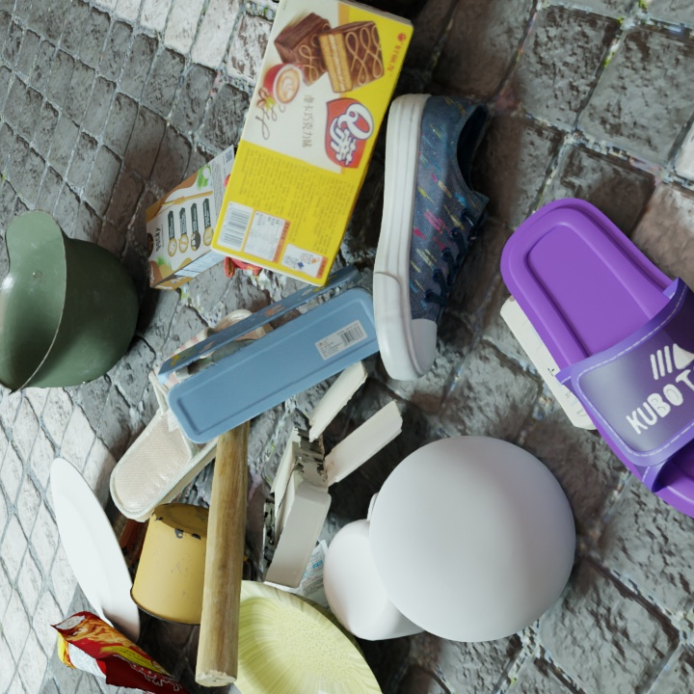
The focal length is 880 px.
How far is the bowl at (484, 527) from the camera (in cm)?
63.0
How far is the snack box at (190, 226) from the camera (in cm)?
101.1
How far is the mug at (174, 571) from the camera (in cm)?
90.9
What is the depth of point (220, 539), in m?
0.762
